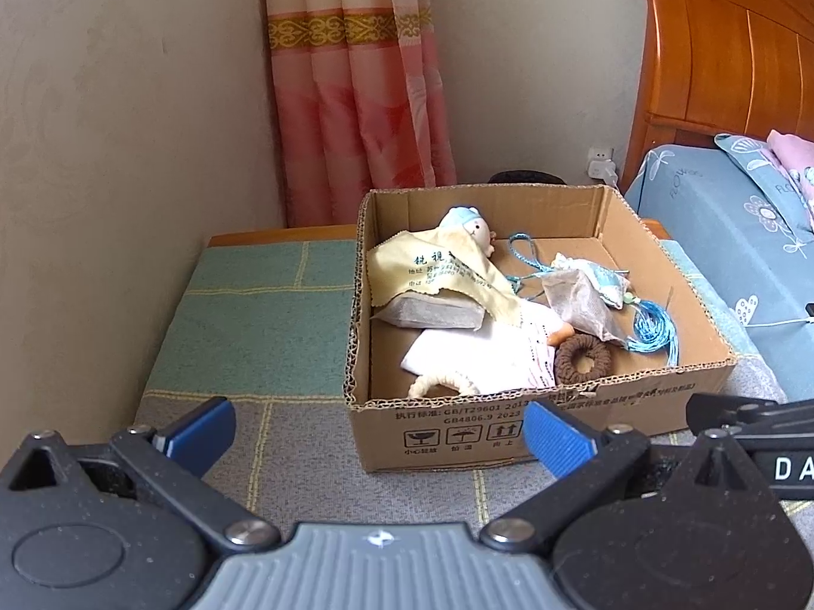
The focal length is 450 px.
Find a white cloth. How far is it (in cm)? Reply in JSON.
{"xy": [499, 357], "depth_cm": 30.0}
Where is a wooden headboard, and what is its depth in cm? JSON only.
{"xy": [708, 47], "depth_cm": 79.0}
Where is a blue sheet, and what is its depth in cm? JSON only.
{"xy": [725, 222], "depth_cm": 69.2}
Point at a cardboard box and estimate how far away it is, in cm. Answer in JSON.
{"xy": [586, 222], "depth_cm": 42.6}
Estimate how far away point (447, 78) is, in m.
1.071
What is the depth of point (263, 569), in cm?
5.1
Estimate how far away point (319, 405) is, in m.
0.315
